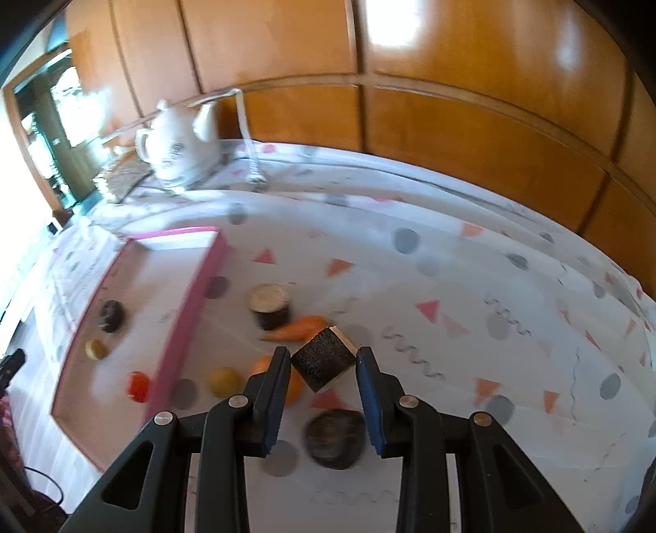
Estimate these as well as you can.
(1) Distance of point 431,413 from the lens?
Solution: Approximately 6.8cm.
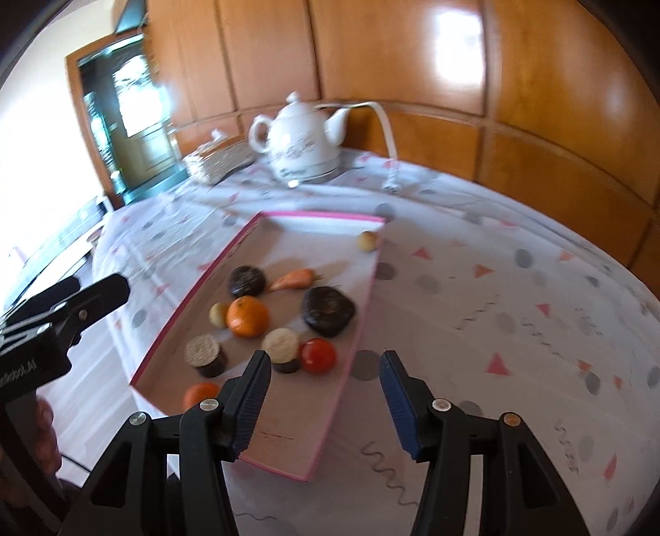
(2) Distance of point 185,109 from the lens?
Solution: Approximately 86.4cm.
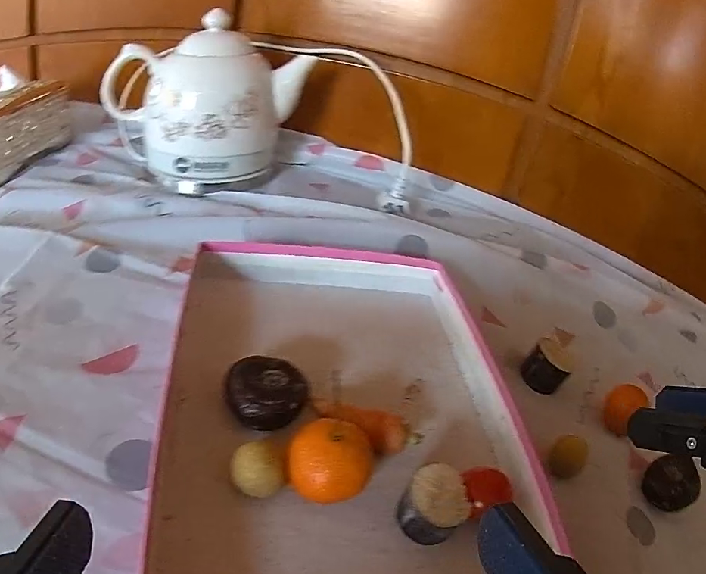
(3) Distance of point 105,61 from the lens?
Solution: Approximately 58.3cm.
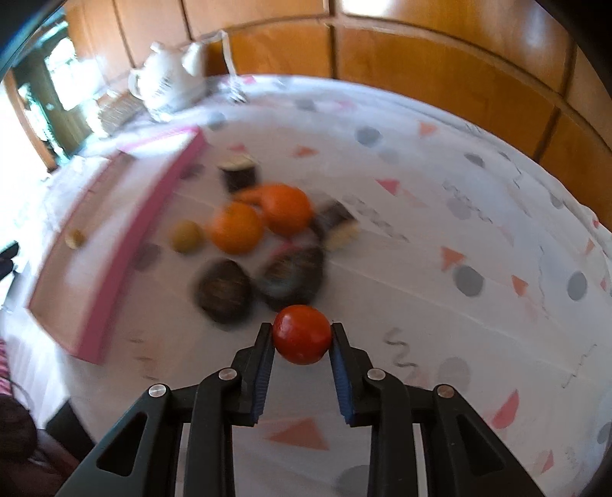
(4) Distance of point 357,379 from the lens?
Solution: Approximately 7.6cm.
